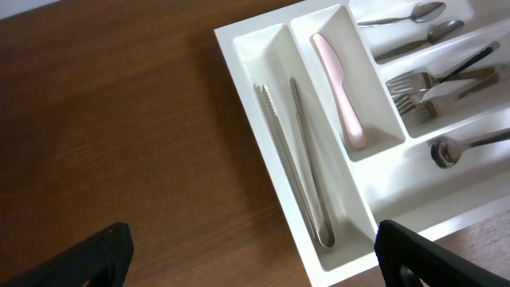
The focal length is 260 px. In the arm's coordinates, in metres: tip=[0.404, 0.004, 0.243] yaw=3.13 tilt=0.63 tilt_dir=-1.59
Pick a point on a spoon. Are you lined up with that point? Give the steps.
Spoon: at (425, 12)
Going straight down, the gripper lands at: (252, 201)
Gap right in the image ≈ 0.256 m
Gap up in the image ≈ 0.280 m
Image right, in the arm's axes = (cos(yaw), sin(yaw)) = (cos(3.13), sin(3.13)) = (-1.000, 0.012)
Image up, in the arm's axes = (-sin(yaw), cos(yaw)) = (-0.012, -1.000)
Move = gap right × image right + gap up × image up = 0.256 × (-1.000, 0.012) + 0.280 × (-0.012, -1.000) = (-0.259, -0.277) m
Target = tip + move = (0.404, 0.004) + (-0.259, -0.277) = (0.145, -0.273) m
Length of the move = √((-0.259)² + (-0.277)²) = 0.379 m
Lined up (within 0.02 m)? 0.379 ≥ 0.02, so no
